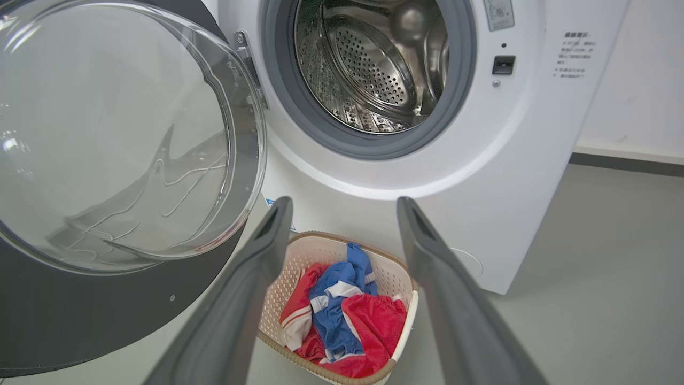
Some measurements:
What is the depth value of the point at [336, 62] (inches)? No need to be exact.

32 inches

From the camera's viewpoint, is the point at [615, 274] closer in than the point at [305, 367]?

no

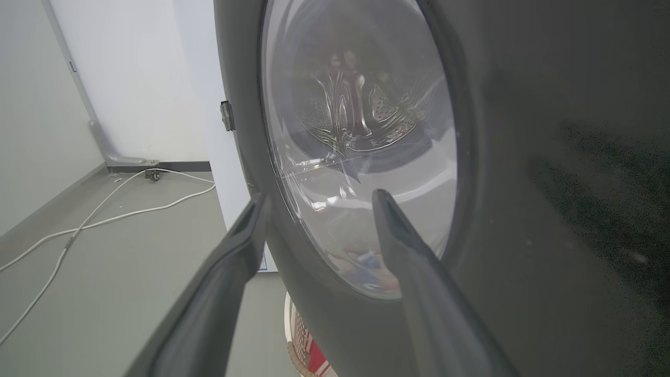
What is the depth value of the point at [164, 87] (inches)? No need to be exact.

38 inches

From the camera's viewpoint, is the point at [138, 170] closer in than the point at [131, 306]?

no

